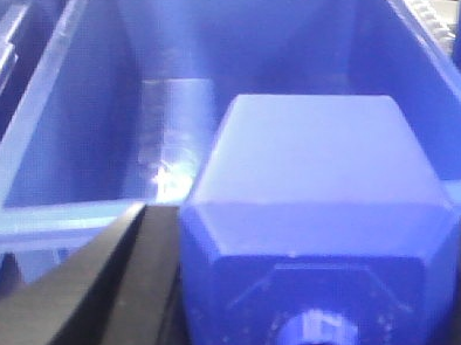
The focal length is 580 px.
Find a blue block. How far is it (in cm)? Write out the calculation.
Pixel: (320, 221)
Edge pixels: (182, 261), (456, 264)
Size in pixels = sqrt((456 - 182)**2 + (264 - 261)**2) = 274 px
Actual size ~ 4.1 cm
Distance from the camera = focal length * actual size / size in pixels = 580 * 4.1 / 274 = 8.7 cm
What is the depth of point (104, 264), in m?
0.087
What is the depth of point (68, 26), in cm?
53.7
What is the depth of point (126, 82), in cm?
70.1
